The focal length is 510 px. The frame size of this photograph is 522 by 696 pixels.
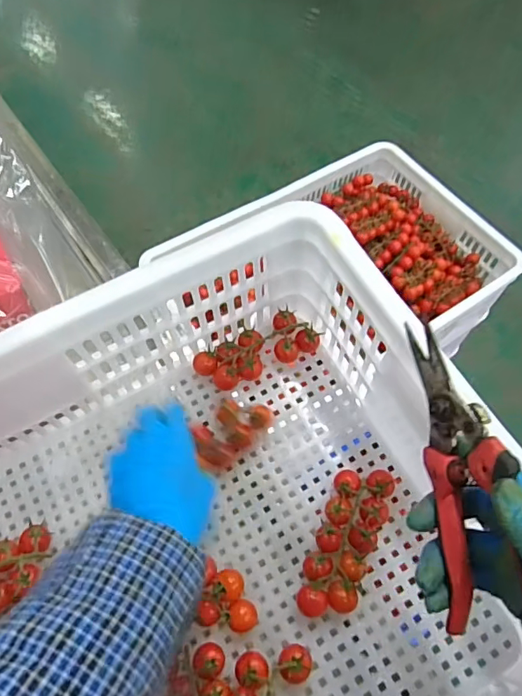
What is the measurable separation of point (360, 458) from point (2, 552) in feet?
1.068

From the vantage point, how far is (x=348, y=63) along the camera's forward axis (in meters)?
2.426

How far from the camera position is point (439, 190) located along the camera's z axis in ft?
3.483

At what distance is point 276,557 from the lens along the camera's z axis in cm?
44.9

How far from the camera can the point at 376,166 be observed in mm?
1113

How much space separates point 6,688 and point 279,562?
247 millimetres

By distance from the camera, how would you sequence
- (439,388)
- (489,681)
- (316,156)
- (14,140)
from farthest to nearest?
(316,156)
(14,140)
(489,681)
(439,388)

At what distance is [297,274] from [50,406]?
0.849ft

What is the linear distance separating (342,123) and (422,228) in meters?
1.389

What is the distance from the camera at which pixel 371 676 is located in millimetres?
407

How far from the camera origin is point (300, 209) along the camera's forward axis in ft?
1.365

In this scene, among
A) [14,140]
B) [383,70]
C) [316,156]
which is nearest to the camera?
[14,140]

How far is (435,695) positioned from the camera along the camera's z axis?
0.398 m

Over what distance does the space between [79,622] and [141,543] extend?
5.5cm

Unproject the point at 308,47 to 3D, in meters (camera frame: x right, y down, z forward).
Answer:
(0.227, -1.442, 2.429)

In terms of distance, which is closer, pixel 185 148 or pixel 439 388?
pixel 439 388

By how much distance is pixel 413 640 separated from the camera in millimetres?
414

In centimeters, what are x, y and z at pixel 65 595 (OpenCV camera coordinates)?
(-11.1, 14.1, 28.8)

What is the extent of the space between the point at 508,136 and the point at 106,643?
238.6cm

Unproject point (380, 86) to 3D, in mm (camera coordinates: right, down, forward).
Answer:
(563, -1229, 2379)

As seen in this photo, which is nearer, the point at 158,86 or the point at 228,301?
the point at 228,301

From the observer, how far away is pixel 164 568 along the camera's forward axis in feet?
1.020

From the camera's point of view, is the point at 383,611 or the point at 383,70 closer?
the point at 383,611
